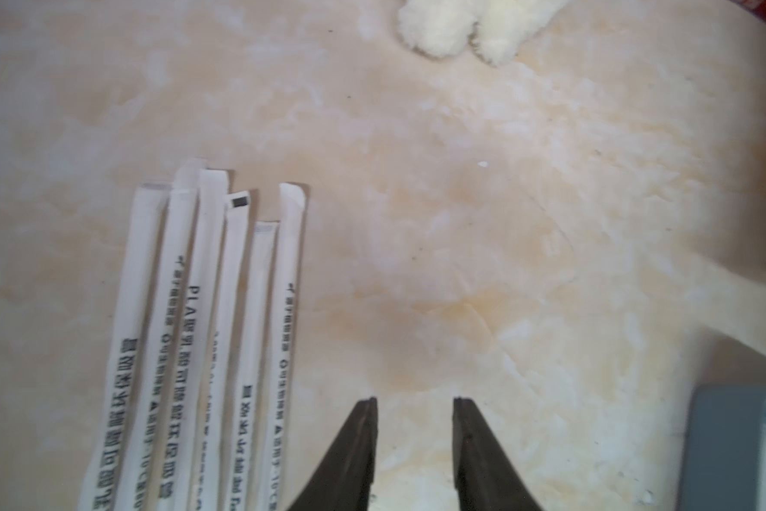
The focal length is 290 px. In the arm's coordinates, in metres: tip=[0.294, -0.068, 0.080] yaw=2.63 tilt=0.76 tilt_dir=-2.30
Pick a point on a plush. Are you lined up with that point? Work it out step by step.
Plush: pixel (441, 21)
Where the gripper would land, going straight down: (387, 382)
Gap right in the image: about 0.025 m
Gap up in the image: about 0.199 m
Image right, in the arm's axes = (cos(yaw), sin(yaw)) = (cos(2.63), sin(2.63)) = (-0.872, 0.490)
Image up, in the arm's axes = (-sin(yaw), cos(yaw)) = (-0.490, -0.872)
Move = gap right * image right + gap up * image up = 0.025 * (-0.872, 0.490) + 0.199 * (-0.490, -0.872) = (-0.119, -0.161) m
Goal = tip + move = (0.294, -0.068) + (-0.119, -0.161) = (0.175, -0.229) m
Distance to move = sqrt((-0.119)^2 + (-0.161)^2) = 0.200 m
Lined up (within 0.02 m)? 0.200 >= 0.02, so no
